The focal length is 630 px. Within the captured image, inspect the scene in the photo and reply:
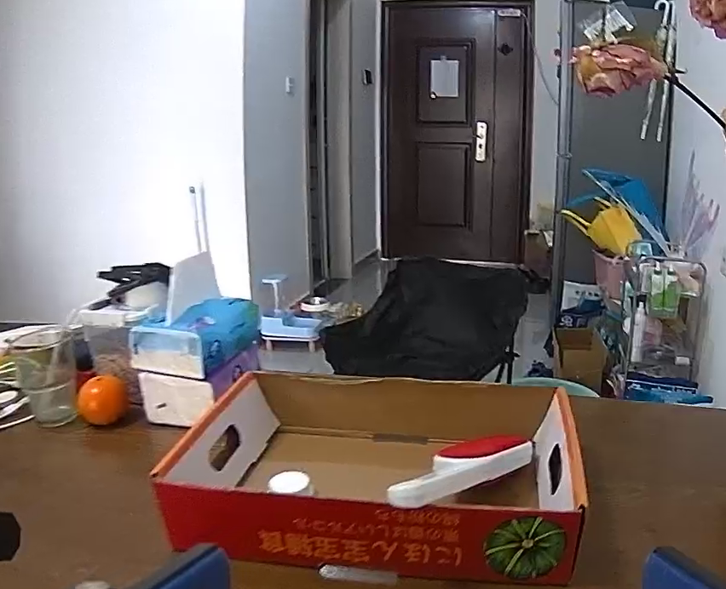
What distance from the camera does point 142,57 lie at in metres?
2.985

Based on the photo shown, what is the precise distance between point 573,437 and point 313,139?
145.07 inches

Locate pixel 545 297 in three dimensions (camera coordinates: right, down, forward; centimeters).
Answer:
(108.7, 0.3, 370.2)

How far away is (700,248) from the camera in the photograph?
6.826ft

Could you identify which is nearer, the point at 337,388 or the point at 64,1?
the point at 337,388

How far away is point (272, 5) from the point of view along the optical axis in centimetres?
308.6

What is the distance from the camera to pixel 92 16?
3.003 m

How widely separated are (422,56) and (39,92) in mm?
2848

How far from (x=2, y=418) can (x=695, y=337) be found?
207.3 centimetres

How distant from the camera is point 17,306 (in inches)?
142.93

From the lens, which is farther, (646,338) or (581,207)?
(581,207)

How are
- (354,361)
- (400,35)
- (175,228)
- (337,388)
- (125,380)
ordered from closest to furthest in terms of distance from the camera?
(337,388) < (125,380) < (354,361) < (175,228) < (400,35)

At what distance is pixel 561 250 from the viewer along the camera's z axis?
10.362 ft

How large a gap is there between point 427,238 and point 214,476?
4661 mm

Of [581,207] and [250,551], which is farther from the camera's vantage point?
[581,207]

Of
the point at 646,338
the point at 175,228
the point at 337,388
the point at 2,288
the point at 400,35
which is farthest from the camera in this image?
the point at 400,35

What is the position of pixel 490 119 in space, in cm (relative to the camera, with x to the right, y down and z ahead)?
(94.8, -138.1, 474.5)

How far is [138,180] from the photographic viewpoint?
10.349 ft

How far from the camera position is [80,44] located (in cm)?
306.4

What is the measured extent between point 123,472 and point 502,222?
4.571 m

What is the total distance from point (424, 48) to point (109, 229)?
281.4cm

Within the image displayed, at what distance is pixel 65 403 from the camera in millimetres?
739

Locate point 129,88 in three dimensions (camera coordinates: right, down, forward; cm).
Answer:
(-122.1, -110.2, 304.7)
